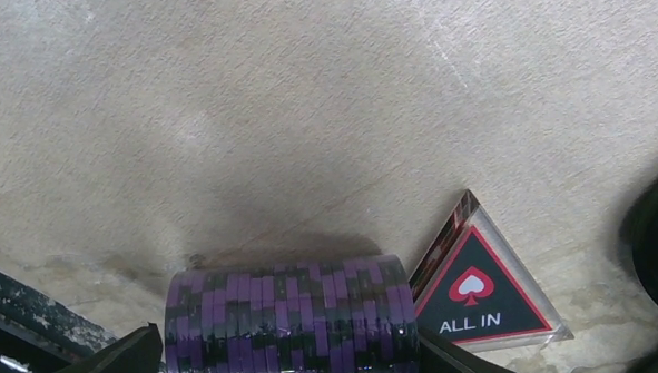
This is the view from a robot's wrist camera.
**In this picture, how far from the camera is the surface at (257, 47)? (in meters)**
0.124 m.

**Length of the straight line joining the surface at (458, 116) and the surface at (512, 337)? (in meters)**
0.086 m.

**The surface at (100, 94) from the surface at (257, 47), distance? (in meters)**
0.044 m.

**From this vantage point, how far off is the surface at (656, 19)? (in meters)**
0.131 m.

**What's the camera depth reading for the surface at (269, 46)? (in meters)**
0.124 m.

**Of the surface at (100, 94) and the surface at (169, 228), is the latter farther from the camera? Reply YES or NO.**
YES.

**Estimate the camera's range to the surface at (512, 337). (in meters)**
0.173 m.

